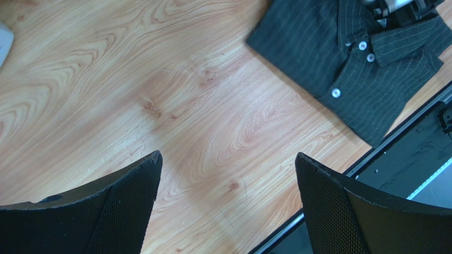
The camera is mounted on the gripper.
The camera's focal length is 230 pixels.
Along where the gripper points, the separation between its tips and the shirt at <339, 58> is 22.7 centimeters.
Relative to my fingers, the shirt at <339, 58> is on my right.
